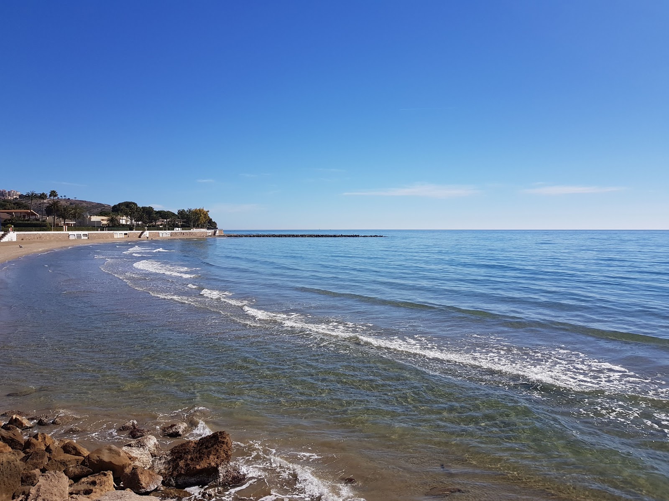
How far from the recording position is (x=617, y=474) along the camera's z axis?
5.97 m

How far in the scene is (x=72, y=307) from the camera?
59.9 feet

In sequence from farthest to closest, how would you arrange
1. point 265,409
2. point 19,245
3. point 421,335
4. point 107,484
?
point 19,245, point 421,335, point 265,409, point 107,484

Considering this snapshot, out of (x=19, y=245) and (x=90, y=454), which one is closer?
(x=90, y=454)

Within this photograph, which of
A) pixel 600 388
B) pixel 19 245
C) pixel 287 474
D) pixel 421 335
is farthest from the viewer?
pixel 19 245

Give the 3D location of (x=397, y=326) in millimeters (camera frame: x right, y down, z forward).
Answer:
(2400, 2894, 15570)

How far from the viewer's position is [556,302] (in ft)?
66.7

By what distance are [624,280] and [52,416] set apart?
32805 millimetres

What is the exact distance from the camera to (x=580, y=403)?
864cm

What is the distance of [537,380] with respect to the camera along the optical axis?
32.6 feet

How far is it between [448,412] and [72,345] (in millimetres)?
10980

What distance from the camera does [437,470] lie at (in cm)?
596

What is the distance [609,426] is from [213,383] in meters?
8.11

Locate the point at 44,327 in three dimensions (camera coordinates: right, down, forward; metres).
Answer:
(-10.26, 2.73, 14.45)

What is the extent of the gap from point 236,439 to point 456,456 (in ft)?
11.7

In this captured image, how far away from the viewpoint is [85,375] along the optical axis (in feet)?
32.2

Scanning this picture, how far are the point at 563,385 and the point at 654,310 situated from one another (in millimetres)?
12466

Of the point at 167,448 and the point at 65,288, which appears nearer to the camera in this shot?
the point at 167,448

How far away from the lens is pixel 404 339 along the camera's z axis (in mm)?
13594

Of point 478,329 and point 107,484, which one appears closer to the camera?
point 107,484

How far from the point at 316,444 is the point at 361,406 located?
1813mm

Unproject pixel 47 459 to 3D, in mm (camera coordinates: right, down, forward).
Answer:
(-3669, 2681, 5219)

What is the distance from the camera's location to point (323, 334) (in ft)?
46.4
